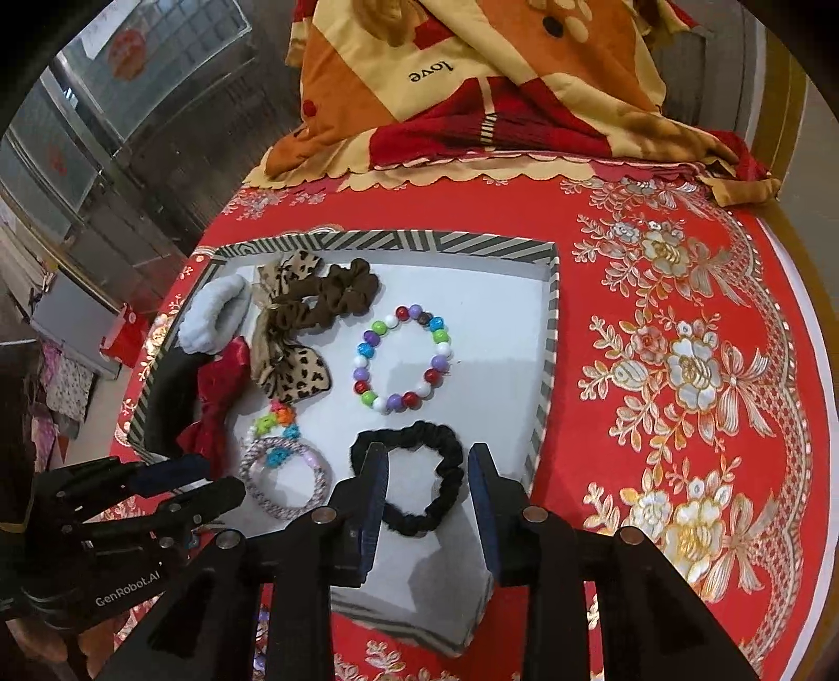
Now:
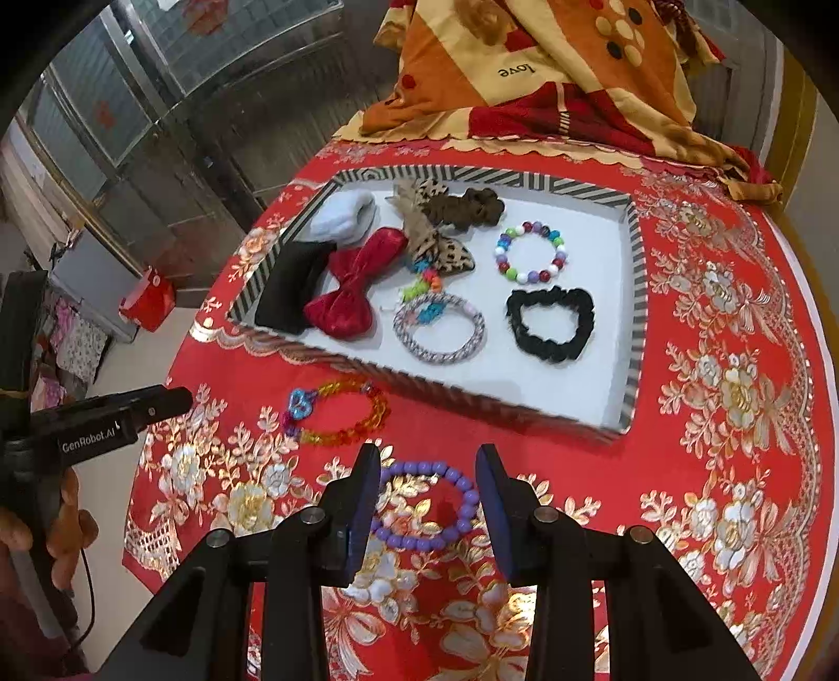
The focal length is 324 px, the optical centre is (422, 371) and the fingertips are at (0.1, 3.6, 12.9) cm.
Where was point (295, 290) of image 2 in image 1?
[168, 416]
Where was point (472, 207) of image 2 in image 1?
[329, 298]
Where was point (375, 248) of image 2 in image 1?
[226, 371]
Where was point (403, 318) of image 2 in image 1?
[252, 461]
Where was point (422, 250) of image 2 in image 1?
[263, 376]
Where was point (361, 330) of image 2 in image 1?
[214, 476]
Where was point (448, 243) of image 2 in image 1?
[301, 355]
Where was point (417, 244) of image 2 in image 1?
[259, 368]
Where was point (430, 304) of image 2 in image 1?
[273, 449]
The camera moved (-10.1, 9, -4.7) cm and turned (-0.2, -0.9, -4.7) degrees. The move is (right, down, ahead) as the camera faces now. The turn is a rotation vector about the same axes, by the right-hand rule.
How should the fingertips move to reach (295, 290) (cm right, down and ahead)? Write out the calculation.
Same point in image 1: (168, 416)
Lens distortion: too large to triangulate
Depth ~ 25.4 cm
Right of the camera ~ -10.8 cm
Down from the camera ~ -6.9 cm
Offset = (right, down, depth) - fingertips = (-10.8, -6.9, 25.4) - (0.1, 3.6, 12.9) = (-10.9, -10.5, 12.5) cm
Between the fingers? no
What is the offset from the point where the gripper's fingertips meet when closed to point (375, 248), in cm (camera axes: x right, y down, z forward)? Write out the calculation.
Same point in image 1: (226, 371)
Lens distortion: too large to triangulate
Depth ~ 25.6 cm
Right of the camera ~ -4.0 cm
Down from the camera ~ -10.4 cm
Offset = (right, down, depth) - fingertips = (-4.0, -10.4, 25.6) - (0.1, 3.6, 12.9) = (-4.1, -14.0, 12.7) cm
Between the fingers? no
